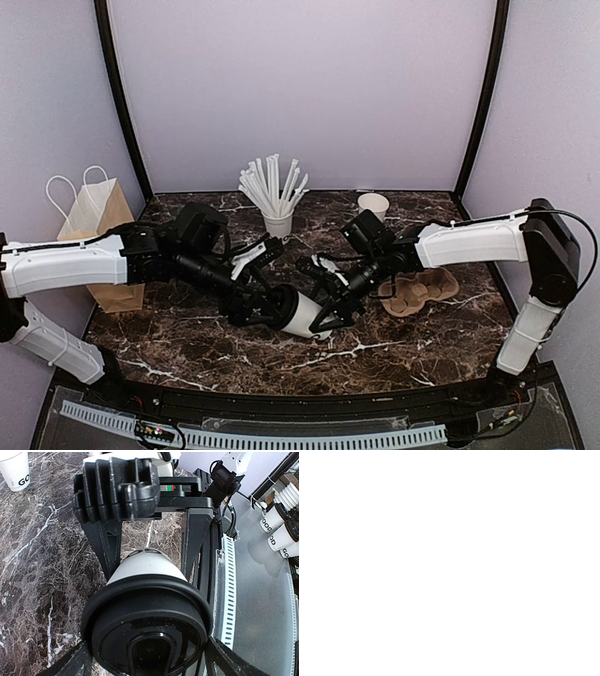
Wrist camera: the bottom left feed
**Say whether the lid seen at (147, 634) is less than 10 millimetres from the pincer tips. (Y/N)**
N

